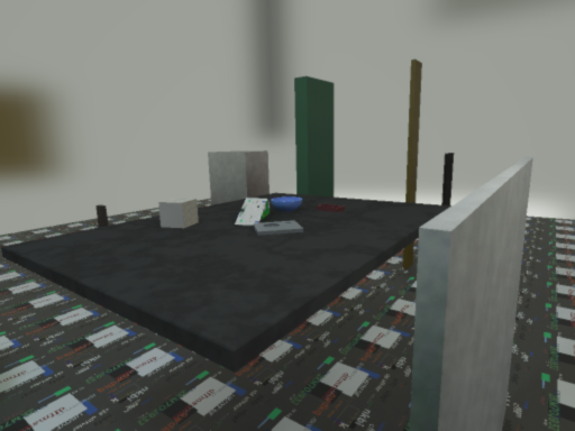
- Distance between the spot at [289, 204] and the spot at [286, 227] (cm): 25 centimeters
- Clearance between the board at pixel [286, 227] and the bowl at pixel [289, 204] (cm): 17 centimeters
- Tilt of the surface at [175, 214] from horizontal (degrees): 90 deg
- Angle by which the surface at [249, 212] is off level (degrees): 26 deg
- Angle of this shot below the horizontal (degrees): 11 deg
